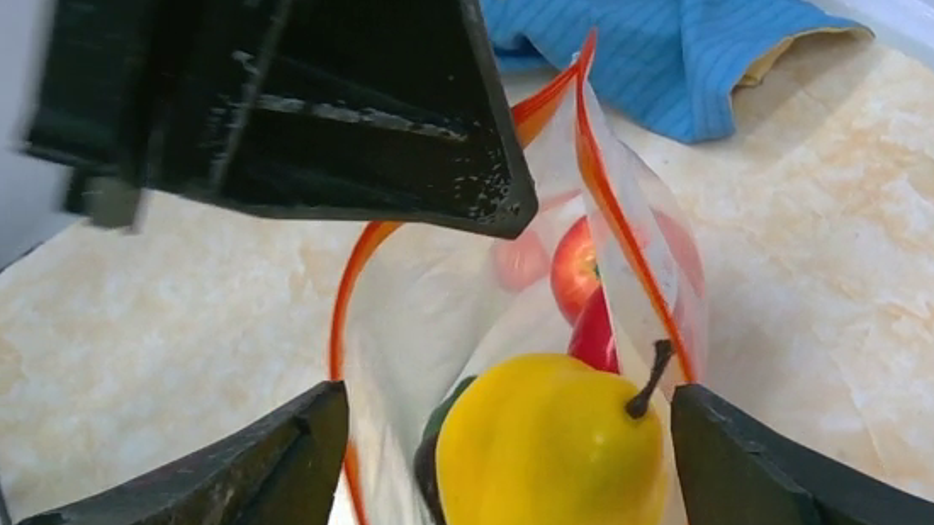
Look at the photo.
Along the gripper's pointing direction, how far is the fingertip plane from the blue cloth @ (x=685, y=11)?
364 millimeters
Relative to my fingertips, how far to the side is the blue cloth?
right by 113 millimeters
